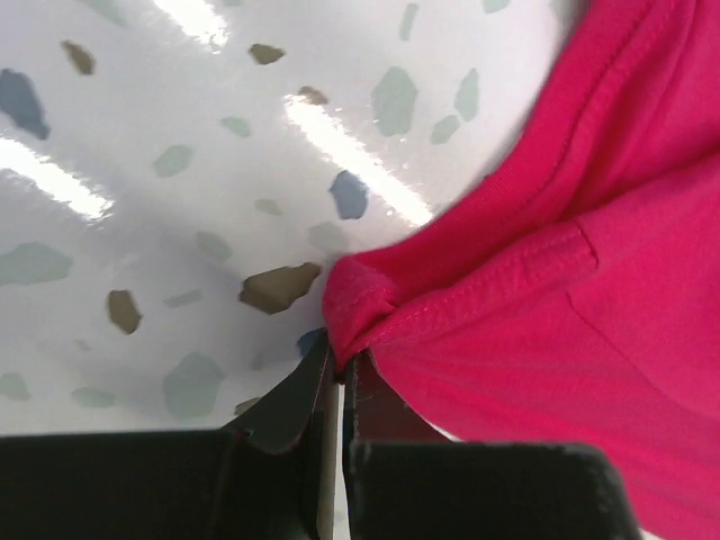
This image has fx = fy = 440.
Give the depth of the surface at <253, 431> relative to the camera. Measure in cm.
Approximately 7.3 centimeters.
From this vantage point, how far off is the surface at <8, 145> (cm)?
It's 10.7 centimeters away.
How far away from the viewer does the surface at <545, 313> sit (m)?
0.169 meters or so.
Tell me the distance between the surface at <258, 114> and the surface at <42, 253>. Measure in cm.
My estimate is 6.9 centimeters.
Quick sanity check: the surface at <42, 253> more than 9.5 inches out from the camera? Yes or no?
no
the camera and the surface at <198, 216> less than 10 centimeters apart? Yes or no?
no
